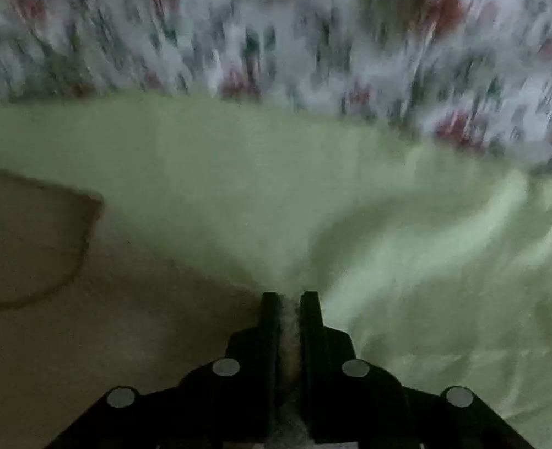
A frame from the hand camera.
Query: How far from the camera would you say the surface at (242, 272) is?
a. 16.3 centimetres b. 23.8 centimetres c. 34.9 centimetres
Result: a
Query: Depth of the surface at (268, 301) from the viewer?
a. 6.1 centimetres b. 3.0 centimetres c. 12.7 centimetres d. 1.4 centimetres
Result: c
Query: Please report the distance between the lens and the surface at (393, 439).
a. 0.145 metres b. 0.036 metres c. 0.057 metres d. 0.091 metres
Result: c
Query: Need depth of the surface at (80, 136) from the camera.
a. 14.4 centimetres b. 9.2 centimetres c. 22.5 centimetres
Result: c
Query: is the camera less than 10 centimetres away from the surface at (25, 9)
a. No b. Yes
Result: a
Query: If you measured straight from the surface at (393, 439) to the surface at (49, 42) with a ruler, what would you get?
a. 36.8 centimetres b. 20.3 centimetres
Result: a
